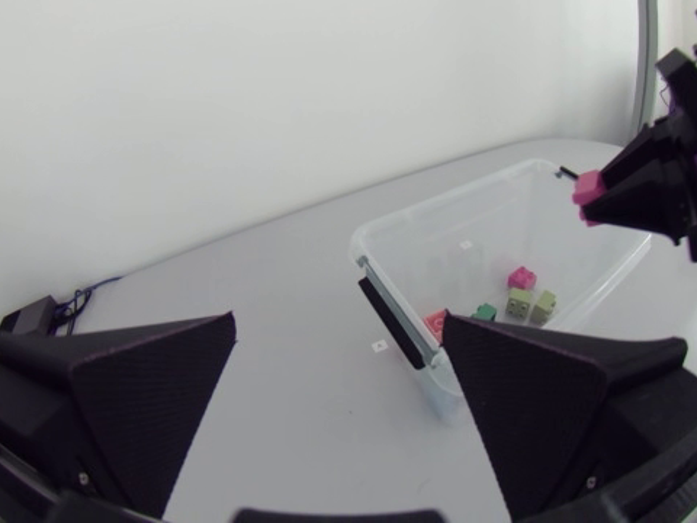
**Question:** Compute the depth of the container located at (378, 279) in camera coordinates.
[1] 273 mm [2] 544 mm
**Answer:** 1

**Question:** Distance, the pink brick located at (587, 186) to the container located at (378, 279)?
[1] 667 mm [2] 1266 mm [3] 185 mm [4] 352 mm
**Answer:** 3

**Question:** If I'm looking through this camera, how far away is the pink brick located at (587, 186)?
[1] 406 mm [2] 193 mm [3] 852 mm [4] 1789 mm
**Answer:** 2

**Question:** How much more depth does pixel (215, 228) have than pixel (392, 54)?
[1] 102 mm [2] 69 mm
**Answer:** 1

